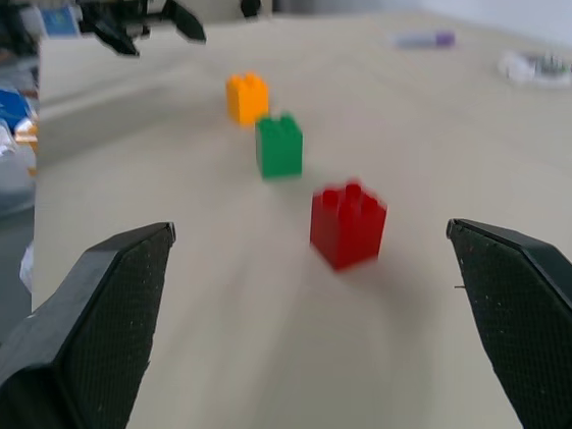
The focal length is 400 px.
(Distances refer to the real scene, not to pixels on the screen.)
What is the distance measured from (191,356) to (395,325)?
0.10 metres

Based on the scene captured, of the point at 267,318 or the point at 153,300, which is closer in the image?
the point at 153,300

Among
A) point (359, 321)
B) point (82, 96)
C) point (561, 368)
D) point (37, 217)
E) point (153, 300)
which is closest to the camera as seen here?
point (561, 368)

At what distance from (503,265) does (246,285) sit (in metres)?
0.16

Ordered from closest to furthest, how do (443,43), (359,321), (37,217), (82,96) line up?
(359,321), (37,217), (82,96), (443,43)

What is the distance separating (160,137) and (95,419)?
330mm

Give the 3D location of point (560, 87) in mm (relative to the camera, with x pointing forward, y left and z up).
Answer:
(478, -337, 157)

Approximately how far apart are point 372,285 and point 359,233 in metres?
0.03

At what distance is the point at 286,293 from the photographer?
0.22m

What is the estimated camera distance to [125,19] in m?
0.39

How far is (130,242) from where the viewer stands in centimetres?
8.3

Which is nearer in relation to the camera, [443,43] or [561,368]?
[561,368]

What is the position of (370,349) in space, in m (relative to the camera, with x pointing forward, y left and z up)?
(0.190, -0.040, -0.063)

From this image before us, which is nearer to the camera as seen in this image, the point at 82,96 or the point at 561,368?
the point at 561,368

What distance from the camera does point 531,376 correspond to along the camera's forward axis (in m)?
0.07

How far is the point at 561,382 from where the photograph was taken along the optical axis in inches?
2.48

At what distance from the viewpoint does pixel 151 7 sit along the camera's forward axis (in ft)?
1.32

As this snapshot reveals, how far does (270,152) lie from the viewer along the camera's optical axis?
0.29m

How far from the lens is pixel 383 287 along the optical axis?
22.0cm

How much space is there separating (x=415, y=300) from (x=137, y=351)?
0.17 metres

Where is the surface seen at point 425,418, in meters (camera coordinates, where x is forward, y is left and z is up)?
(0.161, -0.056, -0.082)

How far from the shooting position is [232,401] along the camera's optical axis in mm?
172
